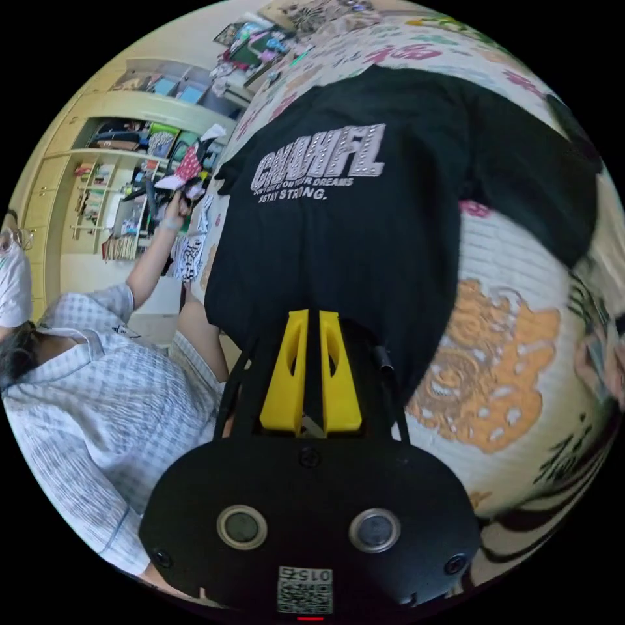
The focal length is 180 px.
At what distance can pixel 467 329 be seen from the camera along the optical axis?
0.460 ft

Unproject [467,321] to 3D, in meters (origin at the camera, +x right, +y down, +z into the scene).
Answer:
(0.148, 0.004, 0.140)

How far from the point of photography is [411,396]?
0.572 feet

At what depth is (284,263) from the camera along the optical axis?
0.986 feet

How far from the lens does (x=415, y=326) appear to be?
0.173 metres

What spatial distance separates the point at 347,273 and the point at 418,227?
10.1 centimetres

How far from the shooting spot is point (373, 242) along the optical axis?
0.659ft

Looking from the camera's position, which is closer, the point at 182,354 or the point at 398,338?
the point at 398,338

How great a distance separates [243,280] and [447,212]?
15.30 inches

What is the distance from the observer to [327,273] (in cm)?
24.4

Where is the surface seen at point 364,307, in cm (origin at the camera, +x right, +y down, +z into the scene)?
(6.0, -1.1, 21.1)

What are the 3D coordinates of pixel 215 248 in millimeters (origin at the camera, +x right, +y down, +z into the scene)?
(-335, -232, 544)

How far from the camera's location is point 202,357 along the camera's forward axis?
0.492m

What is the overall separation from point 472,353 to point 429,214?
0.488ft

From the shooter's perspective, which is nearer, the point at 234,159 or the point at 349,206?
the point at 349,206

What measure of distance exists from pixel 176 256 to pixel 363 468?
82.7 cm

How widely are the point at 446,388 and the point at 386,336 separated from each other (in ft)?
0.287

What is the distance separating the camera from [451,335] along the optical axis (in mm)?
151

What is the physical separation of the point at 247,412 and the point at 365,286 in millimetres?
187

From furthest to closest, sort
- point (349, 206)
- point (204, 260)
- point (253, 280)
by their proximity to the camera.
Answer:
1. point (204, 260)
2. point (253, 280)
3. point (349, 206)

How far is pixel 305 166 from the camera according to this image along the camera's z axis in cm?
26.2

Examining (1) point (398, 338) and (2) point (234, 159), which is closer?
(1) point (398, 338)

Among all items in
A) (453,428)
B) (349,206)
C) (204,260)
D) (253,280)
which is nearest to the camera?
(453,428)
